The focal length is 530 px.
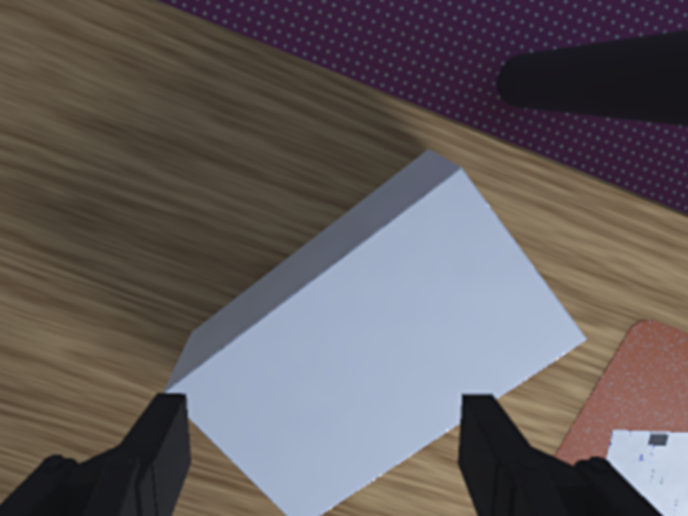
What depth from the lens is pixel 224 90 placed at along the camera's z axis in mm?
283

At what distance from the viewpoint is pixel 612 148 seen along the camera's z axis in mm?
969

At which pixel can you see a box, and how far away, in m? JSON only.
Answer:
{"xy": [370, 340], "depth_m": 0.259}

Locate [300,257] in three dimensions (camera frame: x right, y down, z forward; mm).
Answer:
(-24, -1, 295)

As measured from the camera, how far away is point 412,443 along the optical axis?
0.278 metres

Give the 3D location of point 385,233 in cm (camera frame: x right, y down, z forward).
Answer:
(1.9, -1.1, 24.2)

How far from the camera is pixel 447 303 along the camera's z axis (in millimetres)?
255

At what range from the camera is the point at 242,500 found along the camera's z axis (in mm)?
367

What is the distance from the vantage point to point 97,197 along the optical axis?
296 millimetres

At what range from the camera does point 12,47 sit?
269mm

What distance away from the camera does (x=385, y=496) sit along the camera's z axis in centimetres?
37.2
